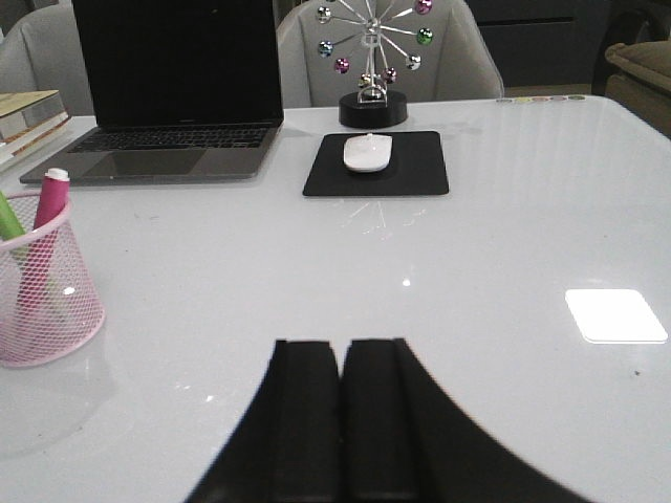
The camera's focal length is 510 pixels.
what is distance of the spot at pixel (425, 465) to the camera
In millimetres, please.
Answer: about 74 mm
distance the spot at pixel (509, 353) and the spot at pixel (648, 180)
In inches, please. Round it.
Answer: about 13 in
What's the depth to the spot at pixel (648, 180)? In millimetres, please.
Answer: about 561 mm
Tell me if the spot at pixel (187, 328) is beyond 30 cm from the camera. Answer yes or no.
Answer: yes
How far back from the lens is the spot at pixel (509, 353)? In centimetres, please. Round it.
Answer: about 35 cm
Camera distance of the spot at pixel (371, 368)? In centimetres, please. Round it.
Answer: about 10 cm
